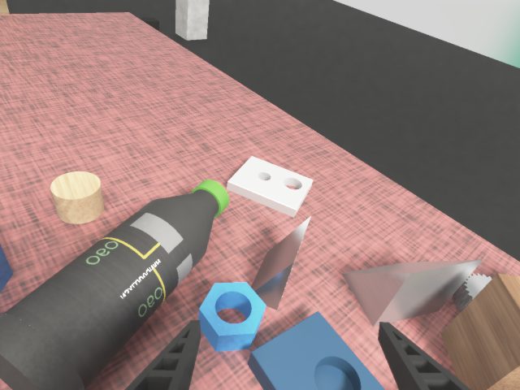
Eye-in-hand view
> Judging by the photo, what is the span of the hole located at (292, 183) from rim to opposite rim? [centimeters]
2.0
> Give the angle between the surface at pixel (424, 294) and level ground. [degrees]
90
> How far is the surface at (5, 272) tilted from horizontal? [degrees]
90
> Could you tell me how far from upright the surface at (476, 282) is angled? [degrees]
90
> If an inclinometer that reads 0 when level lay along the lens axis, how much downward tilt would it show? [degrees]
39
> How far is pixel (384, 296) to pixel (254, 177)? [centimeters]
17.3
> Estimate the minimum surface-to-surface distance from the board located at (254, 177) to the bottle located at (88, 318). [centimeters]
4.6
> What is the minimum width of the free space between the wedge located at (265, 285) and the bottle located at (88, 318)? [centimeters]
4.3
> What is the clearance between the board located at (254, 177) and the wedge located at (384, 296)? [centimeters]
7.2
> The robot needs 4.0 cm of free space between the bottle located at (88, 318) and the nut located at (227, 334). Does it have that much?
No.
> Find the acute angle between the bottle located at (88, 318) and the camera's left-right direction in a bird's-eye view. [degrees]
63
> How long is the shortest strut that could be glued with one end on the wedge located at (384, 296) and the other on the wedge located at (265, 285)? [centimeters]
4.0
